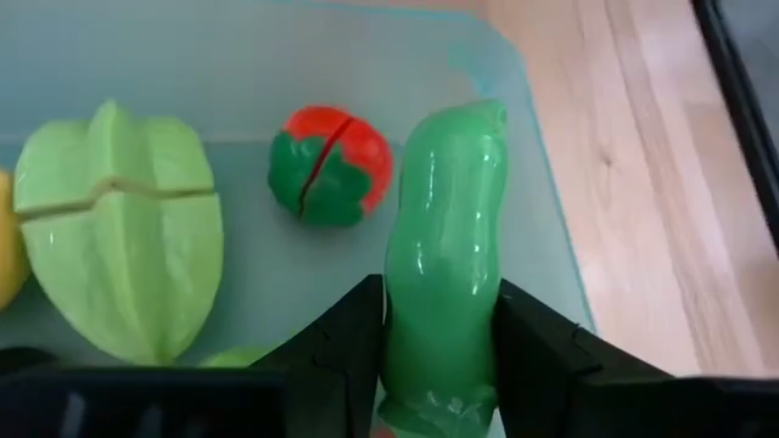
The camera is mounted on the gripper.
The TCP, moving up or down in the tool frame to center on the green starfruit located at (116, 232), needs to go 18 millimetres up.
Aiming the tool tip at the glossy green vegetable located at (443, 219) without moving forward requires 1 millimetre to the right and 28 millimetres up.
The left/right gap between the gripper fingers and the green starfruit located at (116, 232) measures 83 millimetres to the left.
